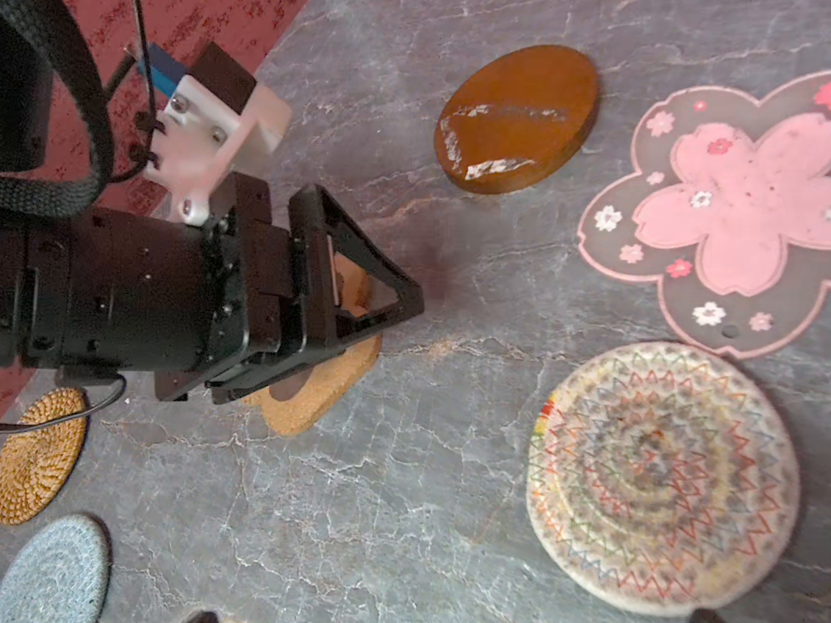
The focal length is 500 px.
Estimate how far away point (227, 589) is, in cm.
27.7
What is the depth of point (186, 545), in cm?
30.3
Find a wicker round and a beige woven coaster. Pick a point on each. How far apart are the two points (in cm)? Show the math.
Wicker round: at (39, 452), depth: about 40.2 cm
Beige woven coaster: at (660, 476), depth: about 20.3 cm
Offset across the image: about 41.8 cm
Depth offset = 40.2 - 20.3 = 19.9 cm
Straight-line distance = sqrt(offset across the image^2 + depth offset^2) = sqrt(41.8^2 + 19.9^2) = 46.3 cm
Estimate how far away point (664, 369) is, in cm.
22.0
